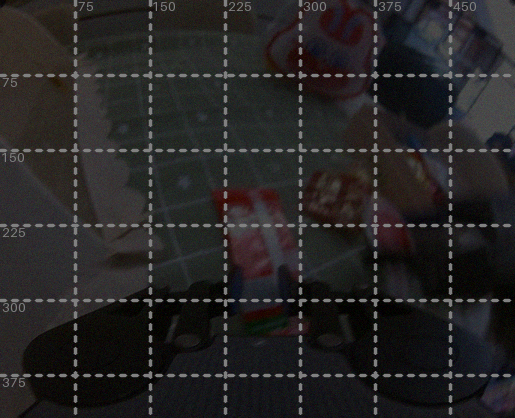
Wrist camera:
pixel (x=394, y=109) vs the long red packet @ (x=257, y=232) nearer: the long red packet @ (x=257, y=232)
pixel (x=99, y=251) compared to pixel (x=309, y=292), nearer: pixel (x=309, y=292)
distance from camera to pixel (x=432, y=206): 206 millimeters
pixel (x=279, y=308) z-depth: 168 millimeters
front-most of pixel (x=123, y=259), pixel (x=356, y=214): pixel (x=123, y=259)
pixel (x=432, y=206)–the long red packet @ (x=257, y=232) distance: 186 millimeters
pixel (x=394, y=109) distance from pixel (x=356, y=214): 2136 millimeters
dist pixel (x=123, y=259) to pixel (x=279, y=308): 122 millimeters
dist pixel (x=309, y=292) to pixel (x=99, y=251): 143 millimeters
